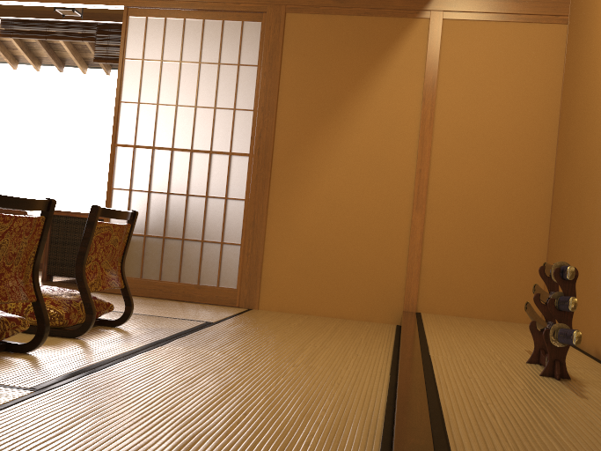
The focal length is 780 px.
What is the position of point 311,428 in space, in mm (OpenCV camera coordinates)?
(29, 524, 2017)

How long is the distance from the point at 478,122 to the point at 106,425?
361 centimetres

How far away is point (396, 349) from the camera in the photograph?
3.76 m

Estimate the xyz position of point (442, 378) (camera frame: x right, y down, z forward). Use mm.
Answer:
(440, 475, 2447)

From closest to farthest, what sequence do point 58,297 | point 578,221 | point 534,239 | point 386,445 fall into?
point 386,445, point 58,297, point 578,221, point 534,239

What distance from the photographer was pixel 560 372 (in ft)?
8.87

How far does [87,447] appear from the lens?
5.41 ft

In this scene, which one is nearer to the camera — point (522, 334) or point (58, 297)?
point (58, 297)

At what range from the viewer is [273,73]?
200 inches

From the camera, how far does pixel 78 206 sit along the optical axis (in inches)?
528

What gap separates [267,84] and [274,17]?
44 centimetres

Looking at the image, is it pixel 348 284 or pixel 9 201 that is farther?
pixel 348 284

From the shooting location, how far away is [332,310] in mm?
4990

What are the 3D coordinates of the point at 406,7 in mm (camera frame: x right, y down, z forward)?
(664, -1374, 4962)

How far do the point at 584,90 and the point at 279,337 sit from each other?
6.79 ft

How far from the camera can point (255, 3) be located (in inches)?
201

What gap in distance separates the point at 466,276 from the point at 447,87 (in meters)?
1.18

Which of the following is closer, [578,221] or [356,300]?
[578,221]

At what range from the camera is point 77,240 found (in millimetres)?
5598

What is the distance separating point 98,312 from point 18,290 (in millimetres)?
954

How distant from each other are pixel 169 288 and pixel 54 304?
6.62ft

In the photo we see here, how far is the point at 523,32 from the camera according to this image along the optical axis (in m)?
4.88

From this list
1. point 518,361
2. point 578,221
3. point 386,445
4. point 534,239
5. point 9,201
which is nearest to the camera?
point 386,445
